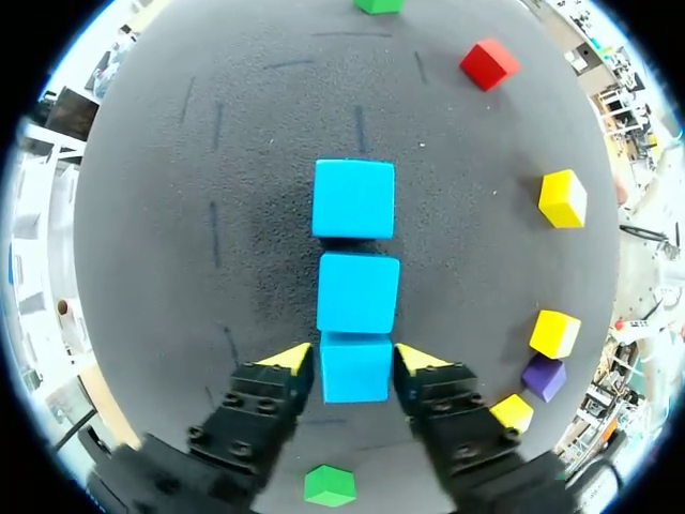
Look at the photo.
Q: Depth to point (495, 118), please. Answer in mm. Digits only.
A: 112
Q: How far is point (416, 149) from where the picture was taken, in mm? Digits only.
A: 111
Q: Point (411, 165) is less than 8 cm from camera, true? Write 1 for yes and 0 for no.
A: 0
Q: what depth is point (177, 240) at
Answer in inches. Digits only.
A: 4.1
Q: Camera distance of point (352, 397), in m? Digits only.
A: 0.087
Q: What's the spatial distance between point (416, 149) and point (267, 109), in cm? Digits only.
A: 9.0
